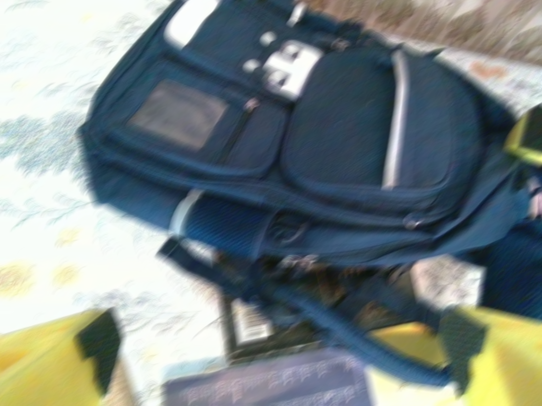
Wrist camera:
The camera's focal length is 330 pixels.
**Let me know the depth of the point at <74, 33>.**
I'd estimate 41 cm.

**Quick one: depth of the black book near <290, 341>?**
I'd say 31 cm.

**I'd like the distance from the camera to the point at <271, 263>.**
The point at <271, 263> sits about 32 cm away.

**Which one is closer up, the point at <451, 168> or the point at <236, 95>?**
The point at <451, 168> is closer to the camera.

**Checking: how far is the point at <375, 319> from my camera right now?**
It's roughly 33 cm from the lens.

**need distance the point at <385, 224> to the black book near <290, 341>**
The distance is about 14 cm.

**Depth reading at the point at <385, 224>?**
Looks like 29 cm.

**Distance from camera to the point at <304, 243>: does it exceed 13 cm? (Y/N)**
Y

